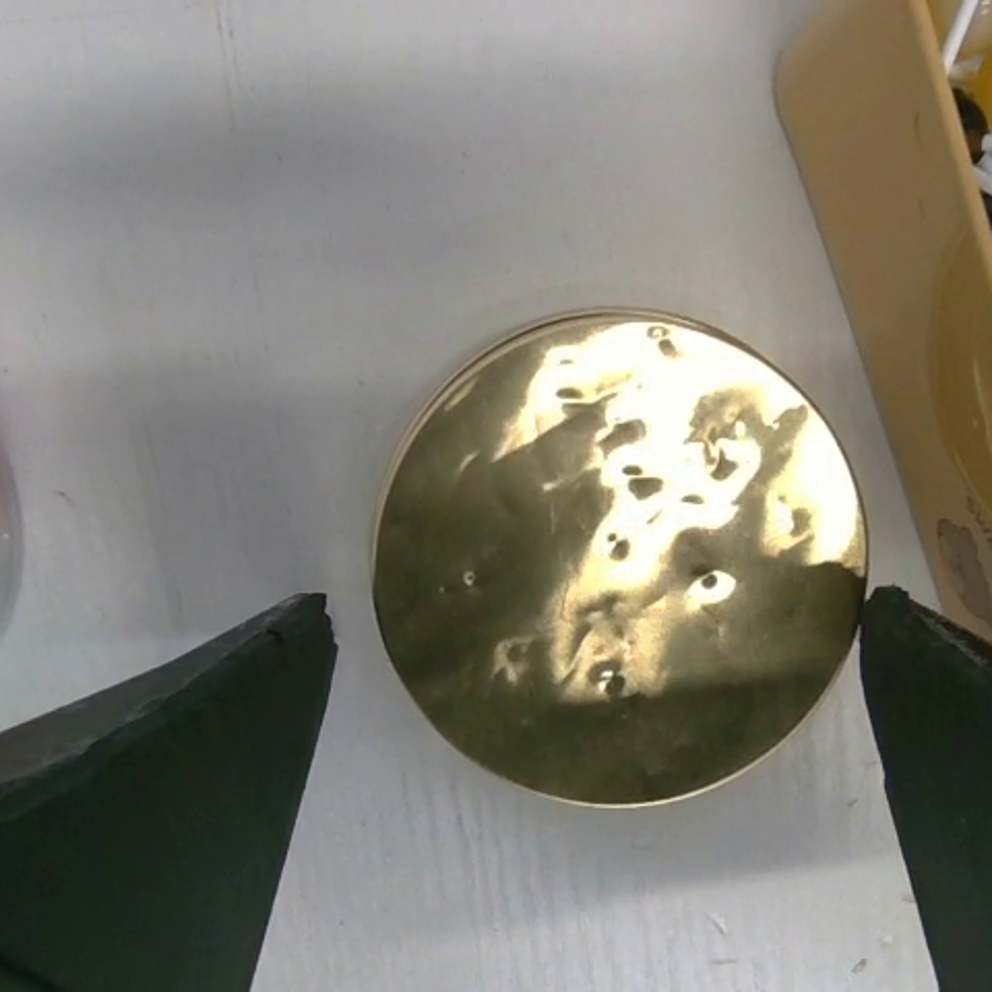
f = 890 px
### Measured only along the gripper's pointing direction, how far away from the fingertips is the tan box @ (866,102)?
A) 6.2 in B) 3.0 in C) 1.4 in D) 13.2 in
C

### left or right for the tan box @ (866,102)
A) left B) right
B

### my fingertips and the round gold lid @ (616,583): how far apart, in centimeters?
0.7 cm

